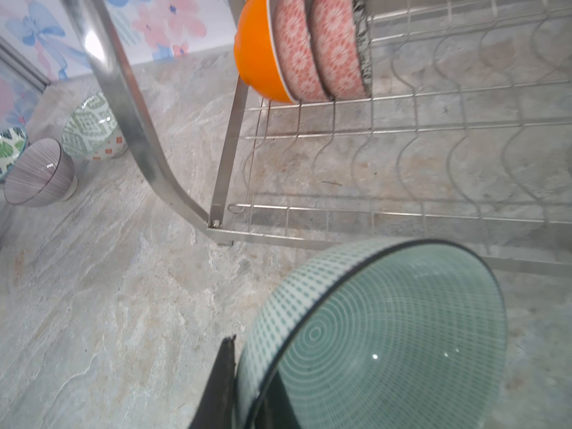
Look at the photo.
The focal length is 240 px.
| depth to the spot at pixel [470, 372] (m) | 0.11 |
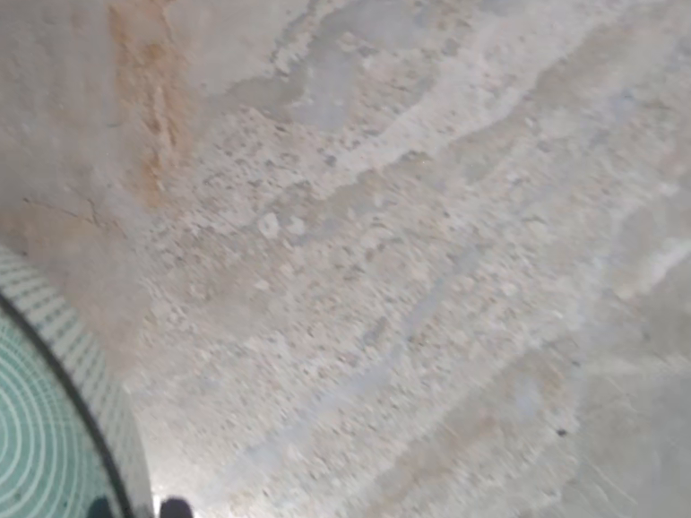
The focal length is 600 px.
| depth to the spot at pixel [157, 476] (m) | 0.17 |
